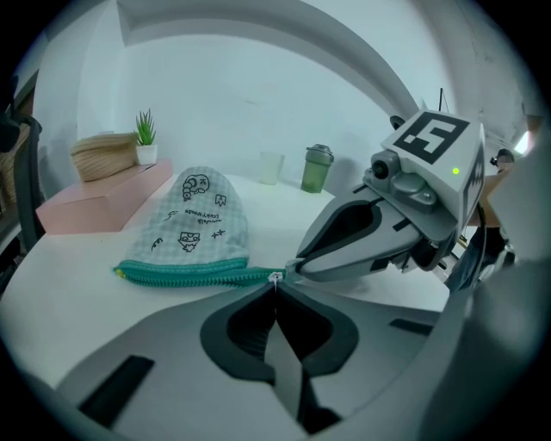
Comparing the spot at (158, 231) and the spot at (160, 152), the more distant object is the spot at (160, 152).
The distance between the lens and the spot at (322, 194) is 43 cm.
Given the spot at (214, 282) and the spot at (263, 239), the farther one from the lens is the spot at (263, 239).
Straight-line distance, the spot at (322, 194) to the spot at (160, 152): 63 cm.
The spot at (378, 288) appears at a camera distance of 13 cm.
